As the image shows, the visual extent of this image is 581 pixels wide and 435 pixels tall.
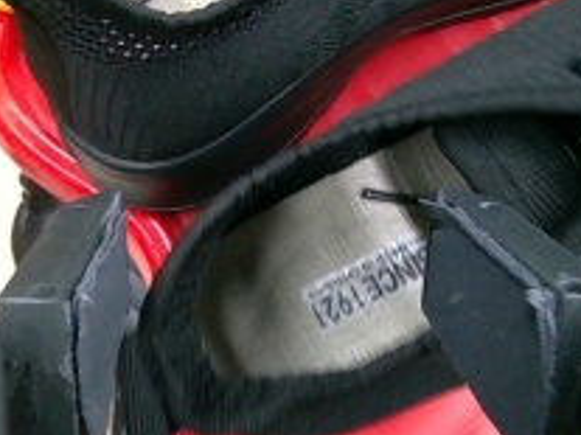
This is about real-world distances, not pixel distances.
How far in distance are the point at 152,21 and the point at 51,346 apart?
0.101 meters

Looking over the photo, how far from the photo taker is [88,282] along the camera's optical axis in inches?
2.92

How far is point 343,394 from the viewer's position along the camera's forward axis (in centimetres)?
21.0

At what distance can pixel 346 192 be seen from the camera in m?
0.220

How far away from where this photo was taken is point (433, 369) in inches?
8.10

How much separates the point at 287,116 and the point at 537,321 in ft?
0.481

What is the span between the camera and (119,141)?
18.6cm

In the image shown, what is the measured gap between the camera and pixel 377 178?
0.726ft

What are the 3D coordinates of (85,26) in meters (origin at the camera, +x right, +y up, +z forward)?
(-0.051, 0.047, 0.145)

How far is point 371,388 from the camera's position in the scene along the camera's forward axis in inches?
8.22

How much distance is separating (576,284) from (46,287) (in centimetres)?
6.2

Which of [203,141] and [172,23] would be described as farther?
[203,141]

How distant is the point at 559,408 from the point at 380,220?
0.487 feet

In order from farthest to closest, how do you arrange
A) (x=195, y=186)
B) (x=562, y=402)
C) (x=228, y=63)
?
(x=195, y=186) → (x=228, y=63) → (x=562, y=402)

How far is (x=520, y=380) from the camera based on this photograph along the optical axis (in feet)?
0.264

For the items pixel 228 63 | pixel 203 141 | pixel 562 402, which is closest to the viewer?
pixel 562 402

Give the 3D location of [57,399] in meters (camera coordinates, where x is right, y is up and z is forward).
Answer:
(-0.027, -0.021, 0.070)

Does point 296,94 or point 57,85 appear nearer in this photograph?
point 57,85

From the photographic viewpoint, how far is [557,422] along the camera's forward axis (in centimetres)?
7.7

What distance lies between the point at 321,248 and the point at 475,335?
5.13 inches

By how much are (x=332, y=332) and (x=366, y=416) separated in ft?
0.096

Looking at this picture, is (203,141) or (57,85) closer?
(57,85)

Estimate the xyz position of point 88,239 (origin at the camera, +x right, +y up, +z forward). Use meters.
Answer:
(-0.028, -0.003, 0.082)
